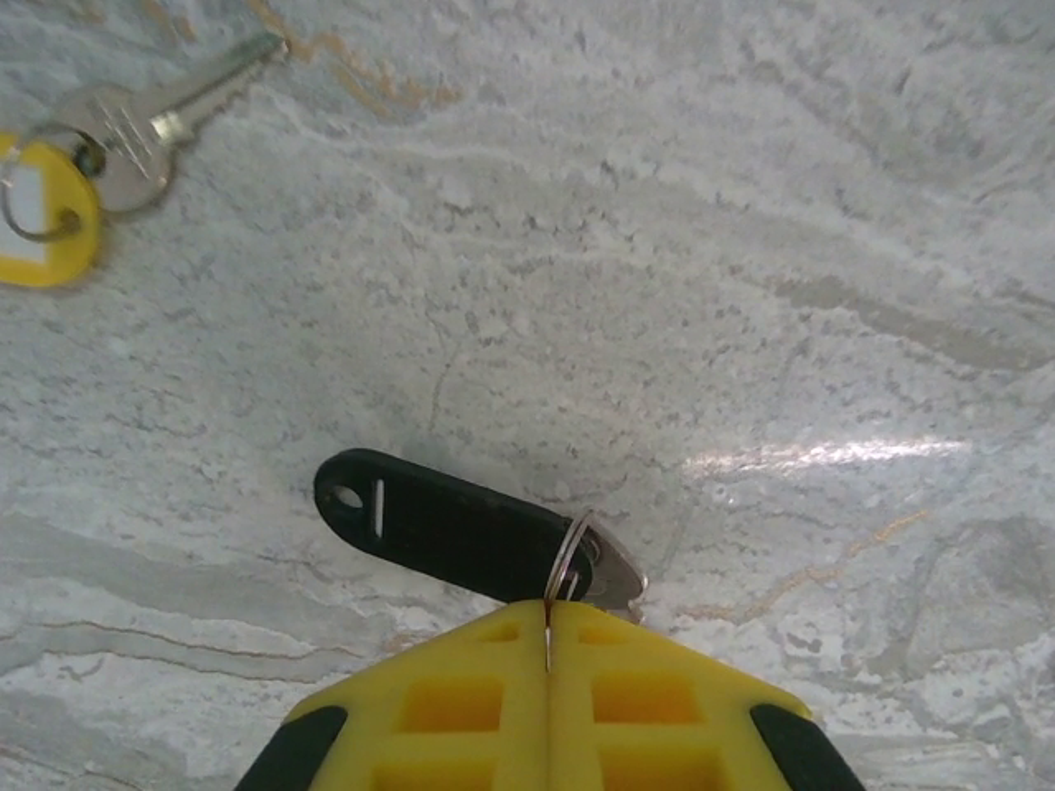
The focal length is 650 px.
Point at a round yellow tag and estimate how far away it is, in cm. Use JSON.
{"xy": [42, 223], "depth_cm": 9.6}
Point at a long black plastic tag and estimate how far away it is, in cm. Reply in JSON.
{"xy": [437, 528], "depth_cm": 10.8}
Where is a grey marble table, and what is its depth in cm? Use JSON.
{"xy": [792, 248], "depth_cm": 10.1}
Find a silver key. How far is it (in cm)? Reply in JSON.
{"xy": [617, 577], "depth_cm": 11.4}
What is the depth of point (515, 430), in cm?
10.9
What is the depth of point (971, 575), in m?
0.117
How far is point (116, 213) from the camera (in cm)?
9.9
